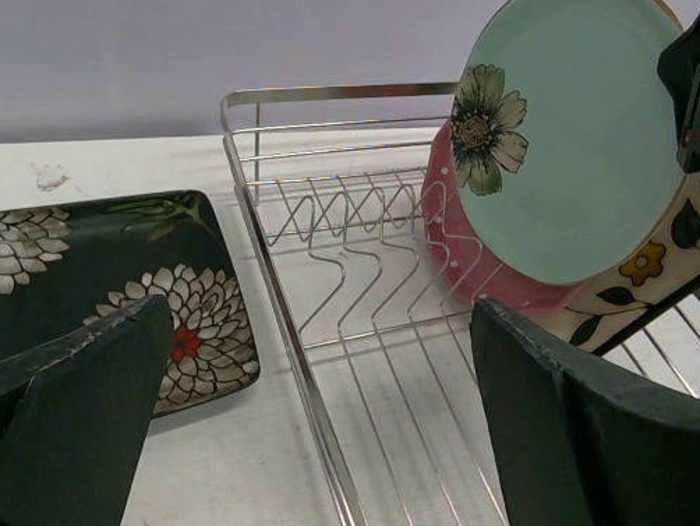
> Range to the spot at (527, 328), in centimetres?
approx. 11.7 cm
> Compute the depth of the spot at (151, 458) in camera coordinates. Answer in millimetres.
approx. 354 mm
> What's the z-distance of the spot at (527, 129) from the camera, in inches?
approx. 15.3 in
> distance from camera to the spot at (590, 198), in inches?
approx. 14.0 in
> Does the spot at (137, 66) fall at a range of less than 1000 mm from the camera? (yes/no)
yes
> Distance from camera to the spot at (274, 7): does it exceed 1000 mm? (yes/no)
no
